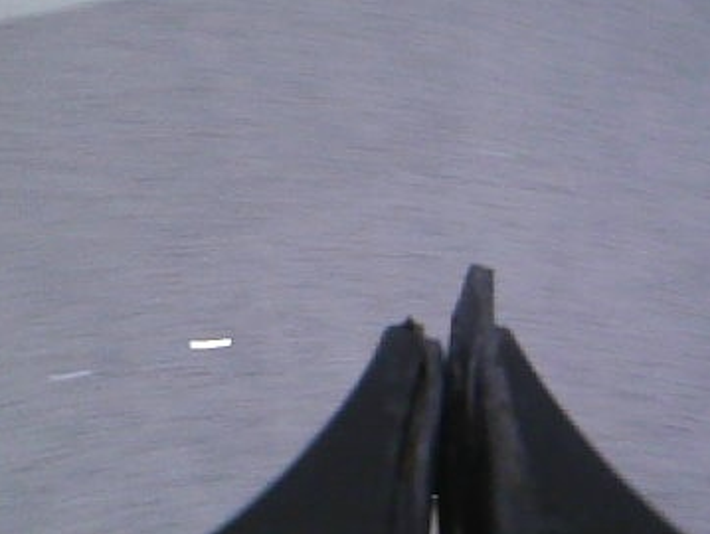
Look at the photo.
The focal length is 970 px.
Input: How far back from the lens is pixel x=30, y=262?
Output: Approx. 0.468 meters.
Input: How far away from the viewer does pixel x=264, y=56 sit?
Output: Approx. 0.560 meters.
Input: Pixel x=455, y=501 or pixel x=165, y=459: which one is nearer the camera?
Output: Pixel x=455, y=501.
